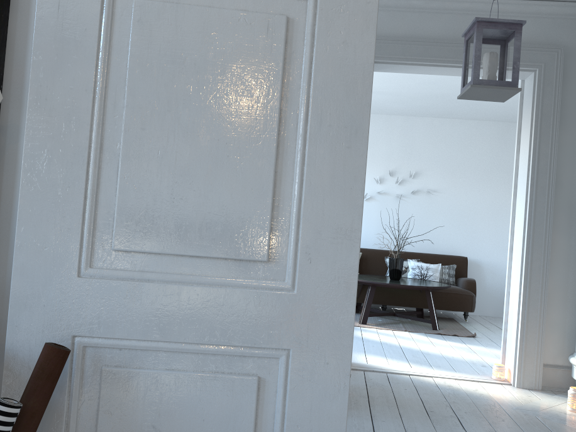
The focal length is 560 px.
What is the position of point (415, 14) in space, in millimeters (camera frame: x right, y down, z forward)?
(968, -1526, 4206)

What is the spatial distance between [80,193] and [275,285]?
416mm

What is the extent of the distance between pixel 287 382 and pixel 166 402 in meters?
0.24

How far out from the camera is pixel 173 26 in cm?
110

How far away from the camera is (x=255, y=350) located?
43.2 inches

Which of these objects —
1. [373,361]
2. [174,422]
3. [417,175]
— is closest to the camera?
[174,422]

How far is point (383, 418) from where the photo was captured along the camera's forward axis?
309cm

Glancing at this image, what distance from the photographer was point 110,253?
1090 mm

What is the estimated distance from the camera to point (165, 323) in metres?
1.08

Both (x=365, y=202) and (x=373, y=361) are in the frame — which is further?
(x=365, y=202)

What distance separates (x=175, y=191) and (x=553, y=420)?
3.09 m

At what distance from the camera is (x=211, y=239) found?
43.0 inches

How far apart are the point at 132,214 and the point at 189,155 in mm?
159

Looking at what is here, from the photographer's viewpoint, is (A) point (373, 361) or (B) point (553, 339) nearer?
(B) point (553, 339)

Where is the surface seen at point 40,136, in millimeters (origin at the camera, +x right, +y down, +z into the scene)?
(-474, -153, 1078)

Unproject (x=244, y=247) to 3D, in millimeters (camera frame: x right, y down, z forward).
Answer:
(-86, 62, 1098)

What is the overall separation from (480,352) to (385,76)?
312 centimetres

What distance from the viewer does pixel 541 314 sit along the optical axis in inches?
157

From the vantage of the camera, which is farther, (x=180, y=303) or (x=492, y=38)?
(x=492, y=38)

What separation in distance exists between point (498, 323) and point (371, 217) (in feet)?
7.38

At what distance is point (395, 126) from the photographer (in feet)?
26.7

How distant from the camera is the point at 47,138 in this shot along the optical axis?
42.5 inches

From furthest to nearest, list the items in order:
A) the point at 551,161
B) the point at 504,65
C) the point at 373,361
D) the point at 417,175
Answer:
the point at 417,175 → the point at 373,361 → the point at 551,161 → the point at 504,65
